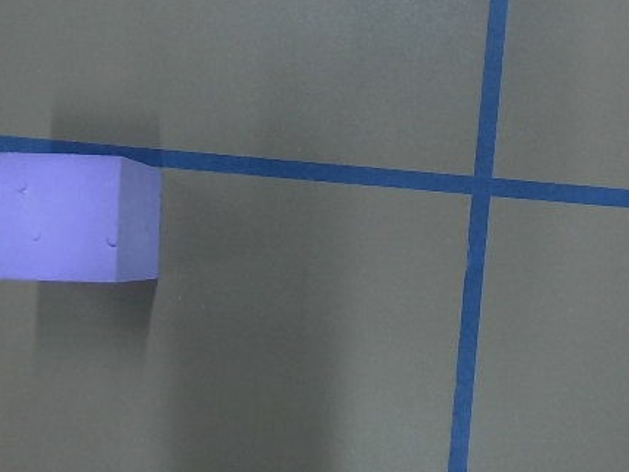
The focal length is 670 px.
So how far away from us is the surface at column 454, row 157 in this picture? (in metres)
It's about 0.370 metres away.
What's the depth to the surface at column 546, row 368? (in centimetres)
About 36.3 centimetres from the camera.
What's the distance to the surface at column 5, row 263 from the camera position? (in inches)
I'd estimate 13.0 inches.
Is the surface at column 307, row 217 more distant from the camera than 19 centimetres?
yes
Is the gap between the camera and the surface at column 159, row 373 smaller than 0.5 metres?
yes
